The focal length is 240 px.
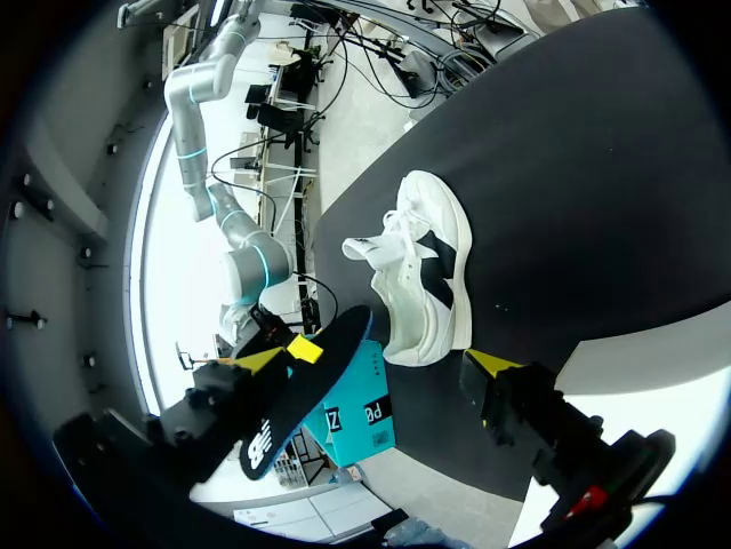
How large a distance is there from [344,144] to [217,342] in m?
2.694

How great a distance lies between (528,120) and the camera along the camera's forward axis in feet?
0.726

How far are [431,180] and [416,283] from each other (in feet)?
0.515

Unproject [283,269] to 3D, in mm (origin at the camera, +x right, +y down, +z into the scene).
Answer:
(-177, 1, 466)

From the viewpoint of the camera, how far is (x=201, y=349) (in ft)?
7.881

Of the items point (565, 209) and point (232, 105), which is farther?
point (232, 105)

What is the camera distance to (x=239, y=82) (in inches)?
123.79

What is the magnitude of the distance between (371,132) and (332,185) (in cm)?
86.5

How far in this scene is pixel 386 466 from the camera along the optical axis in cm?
187.7

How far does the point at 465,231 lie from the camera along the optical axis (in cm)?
31.4

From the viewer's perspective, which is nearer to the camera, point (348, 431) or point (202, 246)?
point (348, 431)

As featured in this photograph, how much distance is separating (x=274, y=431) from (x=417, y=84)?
1363mm

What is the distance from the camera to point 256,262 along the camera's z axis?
420 millimetres

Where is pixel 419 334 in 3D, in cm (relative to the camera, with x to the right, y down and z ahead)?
(6.5, 8.7, 30.8)

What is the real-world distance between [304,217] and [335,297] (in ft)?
9.772

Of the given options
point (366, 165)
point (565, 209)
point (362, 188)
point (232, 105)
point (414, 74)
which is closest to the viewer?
point (565, 209)

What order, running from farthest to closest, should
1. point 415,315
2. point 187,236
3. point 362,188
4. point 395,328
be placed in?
point 187,236
point 362,188
point 395,328
point 415,315

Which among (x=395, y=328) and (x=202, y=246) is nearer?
(x=395, y=328)

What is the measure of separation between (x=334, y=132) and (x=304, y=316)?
8.113 ft

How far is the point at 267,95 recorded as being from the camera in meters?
3.297

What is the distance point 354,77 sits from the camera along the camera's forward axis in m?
2.158

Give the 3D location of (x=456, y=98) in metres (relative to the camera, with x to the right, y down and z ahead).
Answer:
(0.145, -0.288, 0.315)

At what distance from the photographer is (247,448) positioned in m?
0.189
